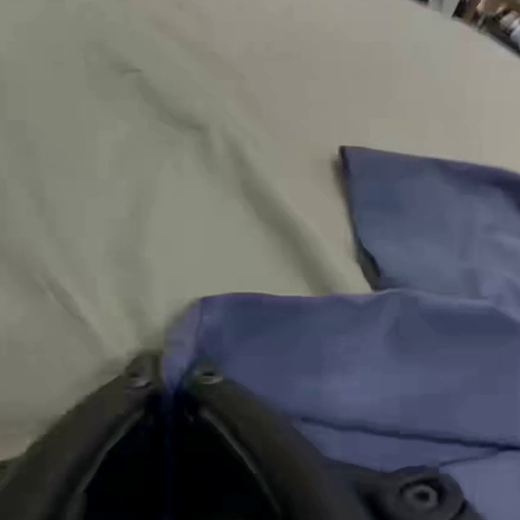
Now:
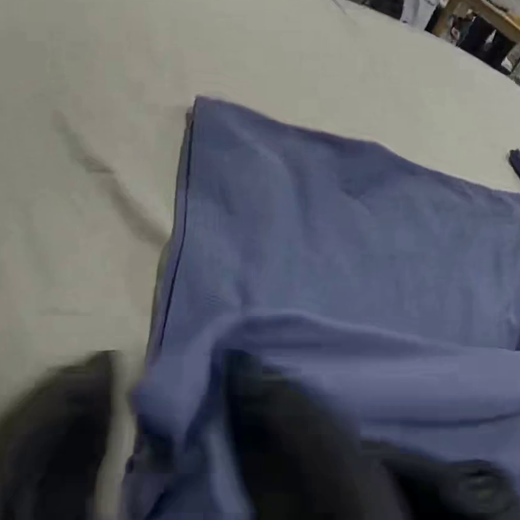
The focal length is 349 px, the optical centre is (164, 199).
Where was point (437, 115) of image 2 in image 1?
[458, 78]
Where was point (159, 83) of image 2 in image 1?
[190, 23]
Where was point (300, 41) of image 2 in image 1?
[323, 6]
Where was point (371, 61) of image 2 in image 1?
[392, 29]
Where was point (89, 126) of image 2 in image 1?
[125, 49]
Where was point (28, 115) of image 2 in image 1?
[70, 40]
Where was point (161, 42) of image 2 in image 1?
out of view
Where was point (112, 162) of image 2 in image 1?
[147, 74]
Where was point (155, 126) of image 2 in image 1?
[186, 52]
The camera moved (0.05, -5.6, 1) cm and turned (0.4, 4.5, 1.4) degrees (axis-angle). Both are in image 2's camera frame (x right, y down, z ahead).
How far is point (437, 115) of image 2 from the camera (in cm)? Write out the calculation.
In image 1: (458, 78)
Lens distortion: too large to triangulate
Depth by eye ≈ 35.1 cm
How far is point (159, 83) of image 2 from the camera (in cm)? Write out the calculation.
In image 1: (190, 23)
Lens distortion: too large to triangulate
Depth by eye ≈ 26.2 cm
